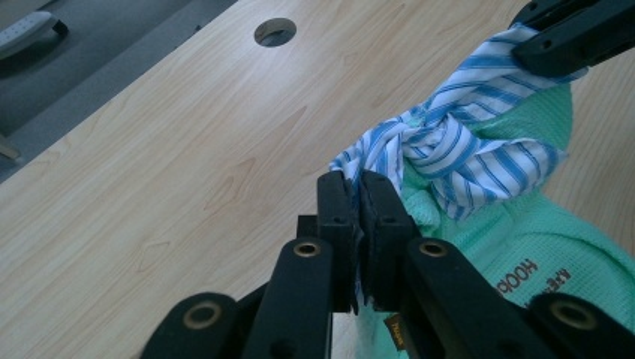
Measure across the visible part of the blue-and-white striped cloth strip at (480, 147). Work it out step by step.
True size ≈ 4.7 cm
Endpoints: (436, 89), (517, 195)
Size in the image = √((517 − 436)² + (195 − 89)²) = 133 px
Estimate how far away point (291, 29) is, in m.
0.36
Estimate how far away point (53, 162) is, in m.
0.31
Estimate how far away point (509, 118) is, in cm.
11.7
